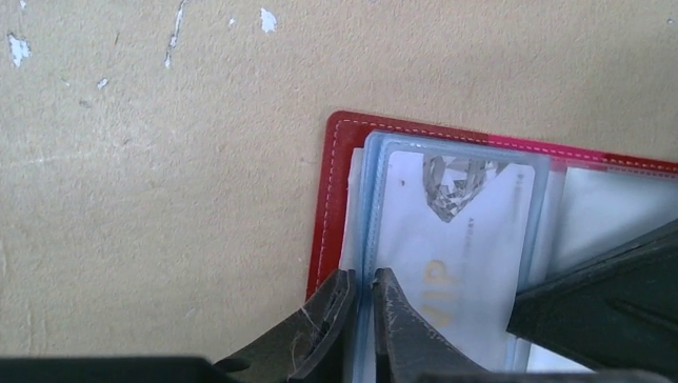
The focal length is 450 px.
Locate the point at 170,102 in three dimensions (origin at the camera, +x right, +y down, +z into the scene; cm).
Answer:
(-5.2, -2.8, 14.8)

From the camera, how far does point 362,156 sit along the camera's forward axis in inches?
6.10

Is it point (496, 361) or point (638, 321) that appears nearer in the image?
point (638, 321)

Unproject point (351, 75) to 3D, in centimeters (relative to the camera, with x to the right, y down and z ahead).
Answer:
(0.4, -3.9, 15.3)

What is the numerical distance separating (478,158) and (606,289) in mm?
60

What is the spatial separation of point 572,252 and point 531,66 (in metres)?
0.071

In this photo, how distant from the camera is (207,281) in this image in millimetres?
157

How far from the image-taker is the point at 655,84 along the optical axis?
0.167m

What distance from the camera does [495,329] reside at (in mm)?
160

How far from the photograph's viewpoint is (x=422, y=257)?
0.155 m

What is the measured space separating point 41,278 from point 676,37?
243 millimetres

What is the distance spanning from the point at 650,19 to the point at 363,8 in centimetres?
11.3

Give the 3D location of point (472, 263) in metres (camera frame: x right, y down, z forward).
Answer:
(0.047, 0.026, 0.156)

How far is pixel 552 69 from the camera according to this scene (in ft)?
0.529

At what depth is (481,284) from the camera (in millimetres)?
157

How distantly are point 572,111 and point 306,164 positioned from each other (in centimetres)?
10.2

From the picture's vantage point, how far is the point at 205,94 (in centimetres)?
14.9

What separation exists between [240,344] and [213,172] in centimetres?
6.1

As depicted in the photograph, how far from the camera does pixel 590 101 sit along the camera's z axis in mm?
165

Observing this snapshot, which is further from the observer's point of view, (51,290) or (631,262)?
(51,290)

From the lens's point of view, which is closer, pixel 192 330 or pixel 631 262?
pixel 631 262
